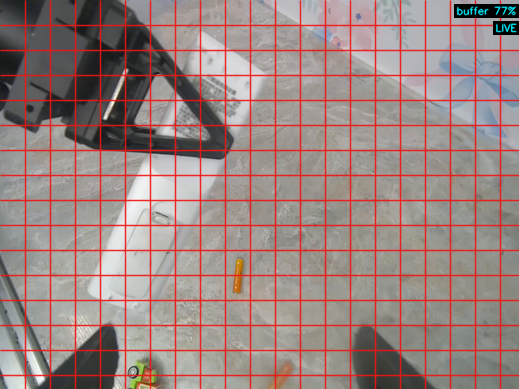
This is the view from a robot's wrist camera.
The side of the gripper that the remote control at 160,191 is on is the left.
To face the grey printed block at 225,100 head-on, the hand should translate 0.2 inches to the left and 2.0 inches up.
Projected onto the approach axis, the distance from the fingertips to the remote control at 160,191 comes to 3.9 inches.
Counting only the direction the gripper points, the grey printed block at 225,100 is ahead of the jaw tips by 4.5 inches.
